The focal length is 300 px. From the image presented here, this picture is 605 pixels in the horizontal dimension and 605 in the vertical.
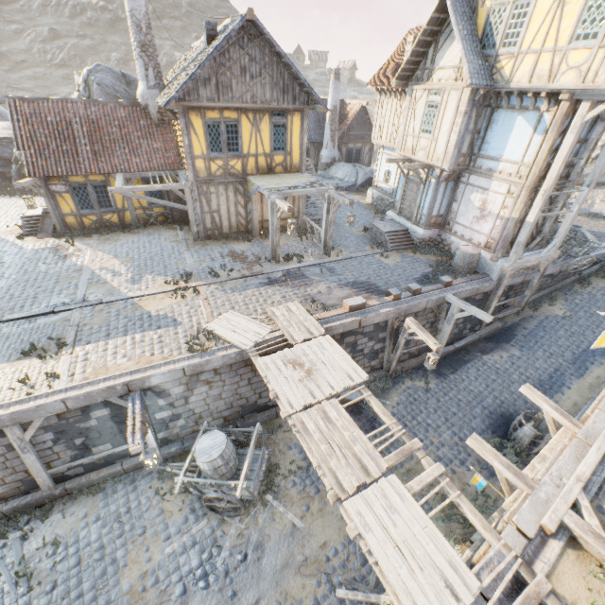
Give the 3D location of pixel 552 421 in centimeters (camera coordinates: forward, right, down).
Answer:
(791, 654, 310)

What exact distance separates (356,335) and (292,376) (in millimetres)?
4006

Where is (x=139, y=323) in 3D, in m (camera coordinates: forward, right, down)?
(10.10, -5.45, 0.71)

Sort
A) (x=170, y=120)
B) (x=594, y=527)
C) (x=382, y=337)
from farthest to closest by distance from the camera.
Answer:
(x=170, y=120) > (x=382, y=337) > (x=594, y=527)

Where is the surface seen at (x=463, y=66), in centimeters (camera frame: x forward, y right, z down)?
(1203, 641, -938)

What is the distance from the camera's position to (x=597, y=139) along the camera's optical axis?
1151cm

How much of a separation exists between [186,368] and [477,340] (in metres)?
13.2

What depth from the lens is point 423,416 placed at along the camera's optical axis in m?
11.4

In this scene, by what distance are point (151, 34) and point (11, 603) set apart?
69.1 ft

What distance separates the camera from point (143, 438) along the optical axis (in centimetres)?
720

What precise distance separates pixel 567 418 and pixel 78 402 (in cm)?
1240

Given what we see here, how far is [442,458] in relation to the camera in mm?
10117

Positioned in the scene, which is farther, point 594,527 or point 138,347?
point 138,347

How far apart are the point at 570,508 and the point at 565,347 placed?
1051 cm

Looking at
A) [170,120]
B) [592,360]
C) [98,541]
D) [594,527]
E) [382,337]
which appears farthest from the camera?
[170,120]

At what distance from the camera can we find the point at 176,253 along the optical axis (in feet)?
47.2

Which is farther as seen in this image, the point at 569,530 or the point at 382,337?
the point at 382,337

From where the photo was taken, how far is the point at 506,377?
12953 millimetres

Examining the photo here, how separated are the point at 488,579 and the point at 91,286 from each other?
14.1m

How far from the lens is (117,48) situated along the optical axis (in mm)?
62281

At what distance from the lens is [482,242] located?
45.3 ft

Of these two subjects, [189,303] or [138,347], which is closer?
[138,347]

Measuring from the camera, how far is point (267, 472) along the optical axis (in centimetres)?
927
